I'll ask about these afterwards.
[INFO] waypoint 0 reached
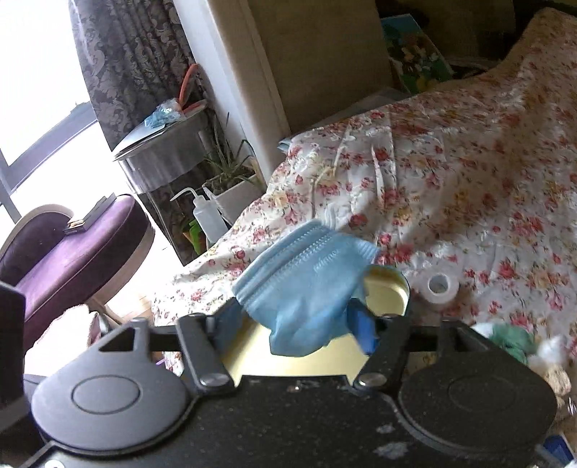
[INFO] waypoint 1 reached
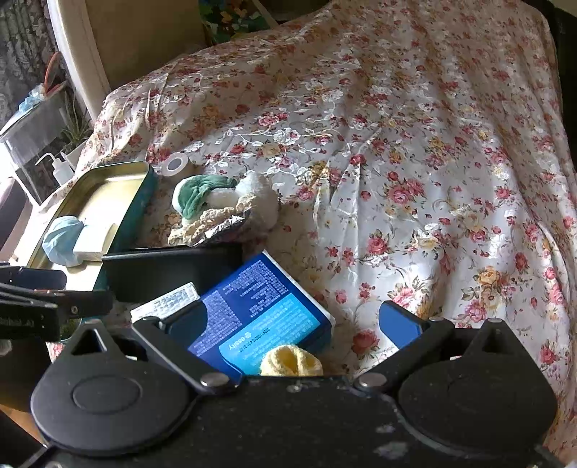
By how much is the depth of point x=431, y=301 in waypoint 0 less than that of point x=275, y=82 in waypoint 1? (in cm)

22.8

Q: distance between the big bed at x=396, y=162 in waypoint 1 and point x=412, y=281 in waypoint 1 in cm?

18.3

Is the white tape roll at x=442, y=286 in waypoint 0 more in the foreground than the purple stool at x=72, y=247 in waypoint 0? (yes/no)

yes

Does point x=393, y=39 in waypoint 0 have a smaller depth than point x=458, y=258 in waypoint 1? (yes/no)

no

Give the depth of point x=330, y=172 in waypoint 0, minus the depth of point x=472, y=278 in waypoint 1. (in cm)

13.6

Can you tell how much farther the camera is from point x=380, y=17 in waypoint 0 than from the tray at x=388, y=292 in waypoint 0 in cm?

25.2

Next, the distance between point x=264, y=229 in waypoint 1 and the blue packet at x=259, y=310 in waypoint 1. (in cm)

10.1

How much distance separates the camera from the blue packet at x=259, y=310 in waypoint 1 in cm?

21.2

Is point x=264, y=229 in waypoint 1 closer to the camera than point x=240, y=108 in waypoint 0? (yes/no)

yes

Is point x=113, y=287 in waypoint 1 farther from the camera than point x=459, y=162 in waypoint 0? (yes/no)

no

